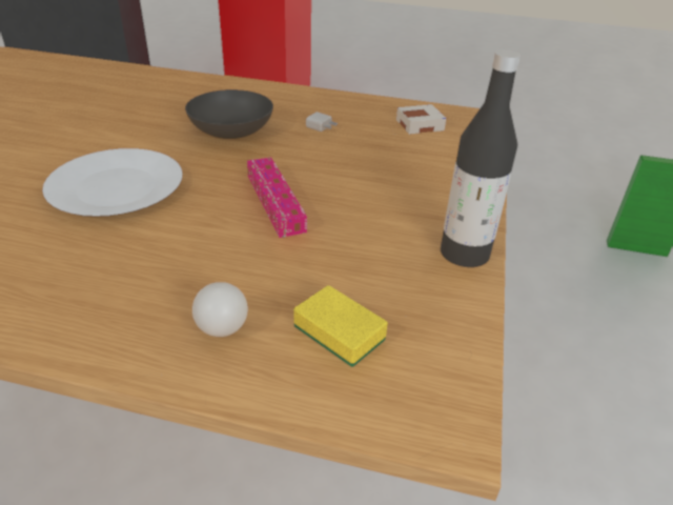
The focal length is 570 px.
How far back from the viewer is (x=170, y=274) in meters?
0.81

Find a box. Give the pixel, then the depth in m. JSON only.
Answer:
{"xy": [277, 198], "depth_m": 0.912}

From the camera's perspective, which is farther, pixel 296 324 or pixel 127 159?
pixel 127 159

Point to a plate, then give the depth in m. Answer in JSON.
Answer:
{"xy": [113, 182], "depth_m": 0.989}

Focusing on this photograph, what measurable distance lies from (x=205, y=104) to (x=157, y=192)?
1.042ft

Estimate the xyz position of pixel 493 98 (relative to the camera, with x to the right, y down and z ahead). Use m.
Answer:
(0.196, -0.192, 0.710)

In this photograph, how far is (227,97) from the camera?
1.22 m

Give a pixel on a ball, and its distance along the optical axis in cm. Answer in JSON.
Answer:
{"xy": [220, 309], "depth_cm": 67.0}

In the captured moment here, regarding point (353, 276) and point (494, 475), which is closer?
point (494, 475)

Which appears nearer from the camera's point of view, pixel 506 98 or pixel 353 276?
pixel 506 98

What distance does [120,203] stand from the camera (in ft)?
3.07

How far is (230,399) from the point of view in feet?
2.09

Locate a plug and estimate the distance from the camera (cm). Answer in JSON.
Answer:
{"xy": [320, 122], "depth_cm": 117.2}

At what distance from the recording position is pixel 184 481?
1.33 m

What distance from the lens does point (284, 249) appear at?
0.86 m

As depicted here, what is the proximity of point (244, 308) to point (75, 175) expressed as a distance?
0.50m

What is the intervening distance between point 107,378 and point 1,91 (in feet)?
3.16

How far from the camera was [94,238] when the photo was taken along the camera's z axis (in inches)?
34.07

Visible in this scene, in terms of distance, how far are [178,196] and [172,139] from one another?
0.22m

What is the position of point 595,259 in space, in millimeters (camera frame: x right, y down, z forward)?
(947, 25, 2084)

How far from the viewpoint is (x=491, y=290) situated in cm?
80.0
